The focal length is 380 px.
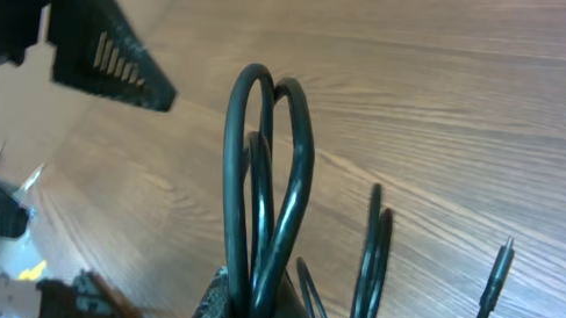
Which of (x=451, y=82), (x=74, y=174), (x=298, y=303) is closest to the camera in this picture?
(x=298, y=303)

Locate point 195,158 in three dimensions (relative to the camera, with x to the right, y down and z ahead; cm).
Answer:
(-15.9, -0.1, 68.1)

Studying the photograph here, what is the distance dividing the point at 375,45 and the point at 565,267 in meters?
0.397

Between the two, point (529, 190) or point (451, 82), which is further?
point (451, 82)

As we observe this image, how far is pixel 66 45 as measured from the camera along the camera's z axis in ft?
0.626

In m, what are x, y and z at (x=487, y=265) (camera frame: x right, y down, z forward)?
(0.209, 0.109, 0.398)

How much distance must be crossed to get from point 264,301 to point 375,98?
52.3 centimetres

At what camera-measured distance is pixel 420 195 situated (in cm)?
46.5

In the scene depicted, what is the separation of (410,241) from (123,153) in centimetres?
61.2

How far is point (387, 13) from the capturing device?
0.643 metres

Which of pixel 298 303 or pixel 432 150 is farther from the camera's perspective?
pixel 432 150

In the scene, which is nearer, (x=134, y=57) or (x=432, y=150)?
(x=134, y=57)

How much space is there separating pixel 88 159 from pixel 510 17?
0.848m

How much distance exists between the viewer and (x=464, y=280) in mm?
401

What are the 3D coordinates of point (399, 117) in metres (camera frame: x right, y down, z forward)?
(0.160, -0.058, 0.531)

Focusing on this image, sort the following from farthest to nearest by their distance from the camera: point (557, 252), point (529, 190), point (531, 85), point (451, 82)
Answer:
point (451, 82)
point (531, 85)
point (529, 190)
point (557, 252)

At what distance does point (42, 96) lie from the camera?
885 mm

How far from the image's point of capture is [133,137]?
808 millimetres

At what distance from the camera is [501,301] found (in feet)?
1.241

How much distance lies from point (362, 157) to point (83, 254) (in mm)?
543

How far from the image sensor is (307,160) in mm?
87

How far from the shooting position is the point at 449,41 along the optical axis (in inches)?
21.97

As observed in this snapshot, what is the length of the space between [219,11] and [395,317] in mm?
785
